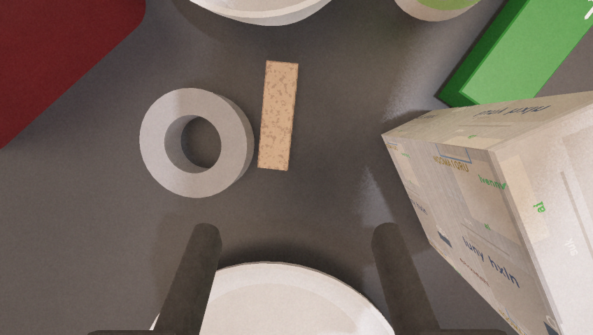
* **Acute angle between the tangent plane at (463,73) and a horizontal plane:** 90 degrees
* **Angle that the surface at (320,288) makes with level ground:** 19 degrees
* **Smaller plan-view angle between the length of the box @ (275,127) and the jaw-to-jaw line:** 84 degrees
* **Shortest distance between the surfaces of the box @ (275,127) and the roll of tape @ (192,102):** 0.4 cm
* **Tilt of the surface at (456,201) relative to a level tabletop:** 90 degrees
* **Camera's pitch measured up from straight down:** 9 degrees
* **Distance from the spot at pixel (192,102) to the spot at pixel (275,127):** 4.6 cm
